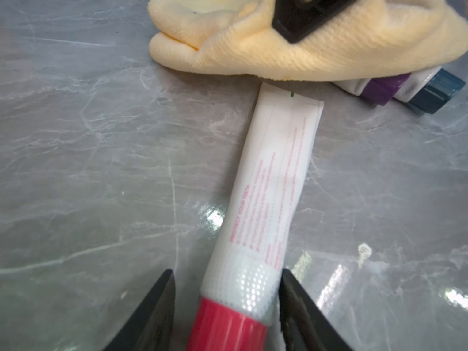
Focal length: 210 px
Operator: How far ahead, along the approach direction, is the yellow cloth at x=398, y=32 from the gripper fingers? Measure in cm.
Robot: Approx. 4.0 centimetres.
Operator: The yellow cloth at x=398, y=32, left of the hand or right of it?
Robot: Right.
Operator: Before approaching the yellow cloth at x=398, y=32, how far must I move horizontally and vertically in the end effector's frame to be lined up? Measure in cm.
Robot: 7.3 centimetres right, 9.5 centimetres up.
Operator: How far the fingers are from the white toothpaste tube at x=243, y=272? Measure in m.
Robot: Approx. 0.015 metres.
